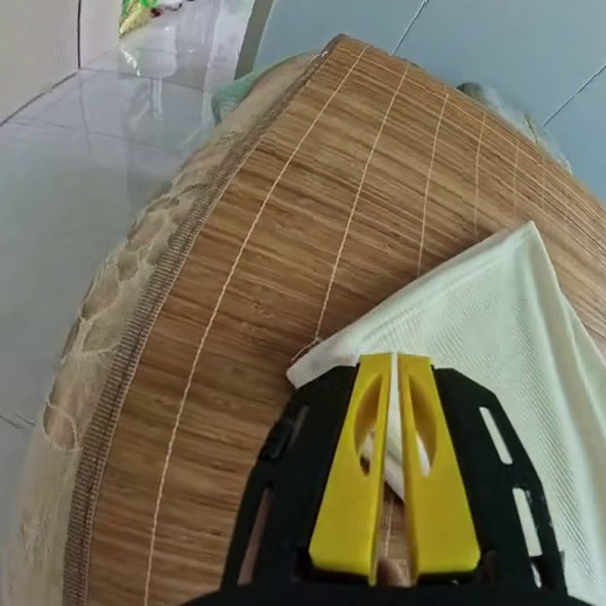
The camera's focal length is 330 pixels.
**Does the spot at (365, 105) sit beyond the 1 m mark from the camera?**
No.

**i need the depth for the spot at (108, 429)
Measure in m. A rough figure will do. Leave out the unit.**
0.19

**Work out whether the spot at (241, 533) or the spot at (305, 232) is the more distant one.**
spot at (305, 232)

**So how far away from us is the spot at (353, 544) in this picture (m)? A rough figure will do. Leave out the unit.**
0.05

